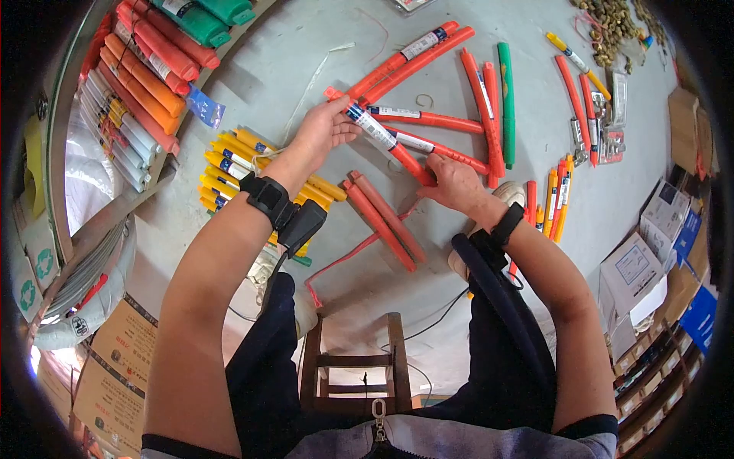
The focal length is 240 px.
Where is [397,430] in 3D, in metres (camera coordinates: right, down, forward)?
(0.026, 0.189, 0.163)

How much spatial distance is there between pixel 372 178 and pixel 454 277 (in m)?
0.33

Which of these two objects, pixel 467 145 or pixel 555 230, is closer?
pixel 467 145

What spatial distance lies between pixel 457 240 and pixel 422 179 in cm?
10.9

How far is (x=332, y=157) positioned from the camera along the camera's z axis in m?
0.39

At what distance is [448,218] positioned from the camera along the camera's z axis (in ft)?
1.50

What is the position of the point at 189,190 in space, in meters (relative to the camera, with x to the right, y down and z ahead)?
(-0.390, -0.089, 0.392)

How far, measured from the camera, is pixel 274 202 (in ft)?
0.74

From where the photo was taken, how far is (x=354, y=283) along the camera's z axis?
0.54 metres

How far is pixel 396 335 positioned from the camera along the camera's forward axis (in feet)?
1.78

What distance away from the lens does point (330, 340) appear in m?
0.67

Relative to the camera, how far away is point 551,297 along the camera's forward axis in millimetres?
218

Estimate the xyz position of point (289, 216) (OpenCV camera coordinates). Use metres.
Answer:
(-0.088, -0.016, 0.246)

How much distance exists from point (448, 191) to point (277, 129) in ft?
0.95

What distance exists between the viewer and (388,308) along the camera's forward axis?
0.59 metres

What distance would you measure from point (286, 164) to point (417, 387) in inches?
44.99

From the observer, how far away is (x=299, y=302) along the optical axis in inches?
19.09

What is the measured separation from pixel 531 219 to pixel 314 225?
0.47m

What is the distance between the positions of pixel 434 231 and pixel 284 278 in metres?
0.30
